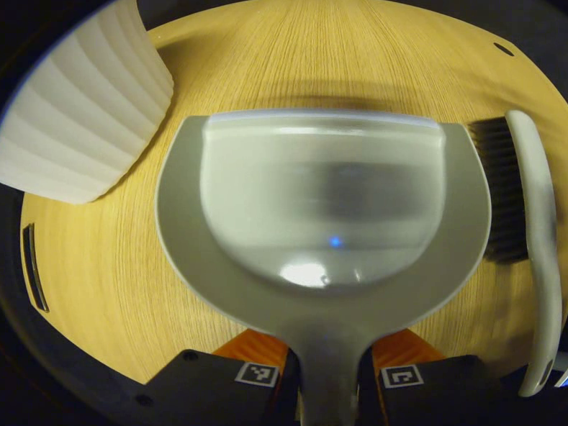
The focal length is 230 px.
Guess how far the pale grey plastic dustpan at column 325, row 197 is from the lens. [metres]
=> 0.148 metres.
distance from the spot at pixel column 373, row 215 to the pale grey plastic dustpan at column 325, row 197 in metres?
=> Best guess: 0.035 metres.
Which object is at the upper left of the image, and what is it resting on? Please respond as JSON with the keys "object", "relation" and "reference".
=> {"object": "white ribbed container", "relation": "on", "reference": "wood-grain surface"}
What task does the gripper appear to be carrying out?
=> The gripper appears to be picking up or holding a dustpan.
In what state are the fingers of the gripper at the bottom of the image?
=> The fingers are closed around a handle.
